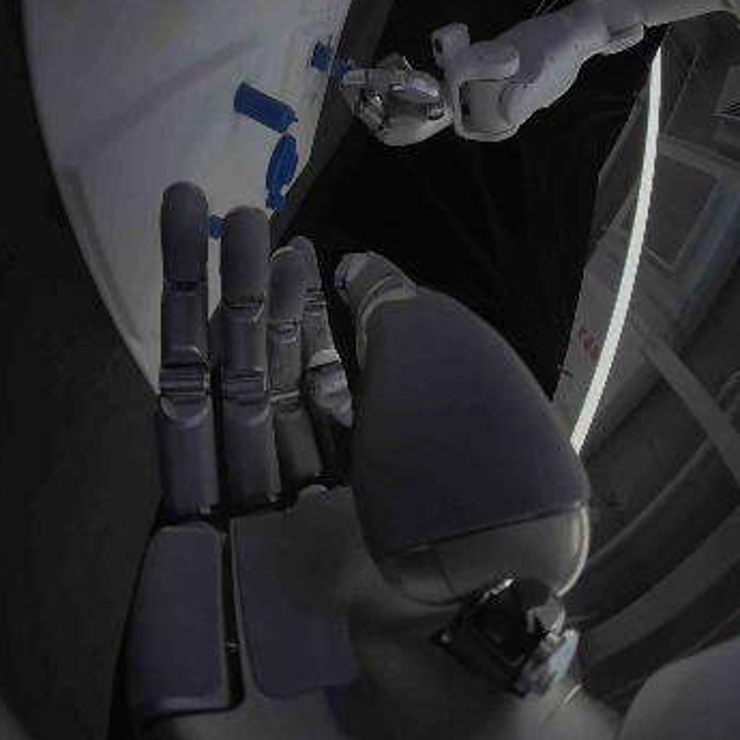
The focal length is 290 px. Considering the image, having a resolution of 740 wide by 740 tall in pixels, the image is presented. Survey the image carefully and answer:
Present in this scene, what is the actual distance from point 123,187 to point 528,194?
1.065 metres

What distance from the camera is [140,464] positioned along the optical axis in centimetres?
23.2

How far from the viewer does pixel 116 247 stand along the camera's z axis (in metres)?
0.097

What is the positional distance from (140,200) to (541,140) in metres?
1.145

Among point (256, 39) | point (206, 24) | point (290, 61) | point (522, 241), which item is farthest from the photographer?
point (522, 241)

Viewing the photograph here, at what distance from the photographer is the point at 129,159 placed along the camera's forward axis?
0.272 feet

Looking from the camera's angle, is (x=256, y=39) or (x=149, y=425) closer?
(x=256, y=39)

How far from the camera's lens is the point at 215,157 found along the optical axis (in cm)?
14.7

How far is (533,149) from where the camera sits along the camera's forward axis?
0.779m

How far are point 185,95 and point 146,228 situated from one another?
5.7 cm

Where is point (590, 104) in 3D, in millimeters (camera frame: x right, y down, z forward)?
(904, -820, 743)

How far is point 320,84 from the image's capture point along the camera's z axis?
12.07 inches

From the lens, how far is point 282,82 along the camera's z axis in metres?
0.204

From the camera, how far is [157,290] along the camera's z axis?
145 millimetres

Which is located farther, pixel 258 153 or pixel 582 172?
pixel 582 172

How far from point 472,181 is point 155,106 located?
879 mm

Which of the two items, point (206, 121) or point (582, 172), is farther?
point (582, 172)

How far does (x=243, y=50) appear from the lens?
0.126 meters

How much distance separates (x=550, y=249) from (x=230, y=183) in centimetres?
108.1

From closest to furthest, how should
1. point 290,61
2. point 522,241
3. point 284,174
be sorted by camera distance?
point 290,61, point 284,174, point 522,241

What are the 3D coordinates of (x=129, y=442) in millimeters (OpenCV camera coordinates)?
(-205, 58, 200)

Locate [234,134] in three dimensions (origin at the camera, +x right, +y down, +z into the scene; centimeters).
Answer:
(-9.5, -12.6, 15.7)

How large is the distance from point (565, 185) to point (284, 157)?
1.094 metres
